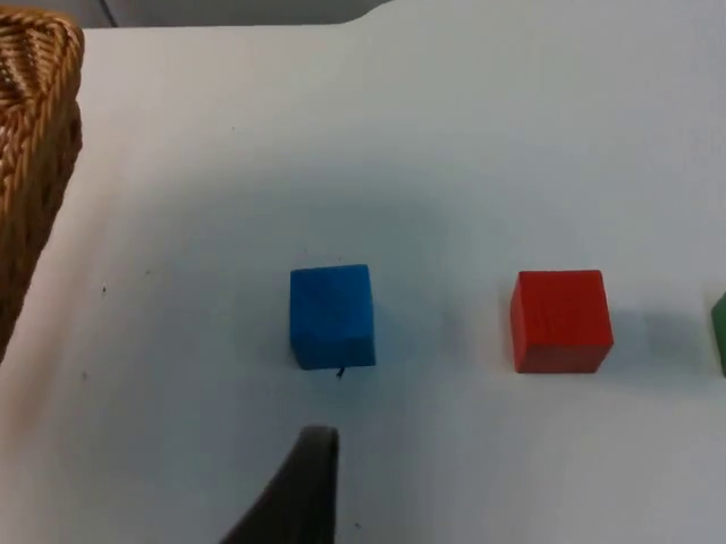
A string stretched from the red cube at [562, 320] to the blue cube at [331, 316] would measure 13.1 centimeters.
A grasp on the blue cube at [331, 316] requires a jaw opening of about 4.9 centimeters.
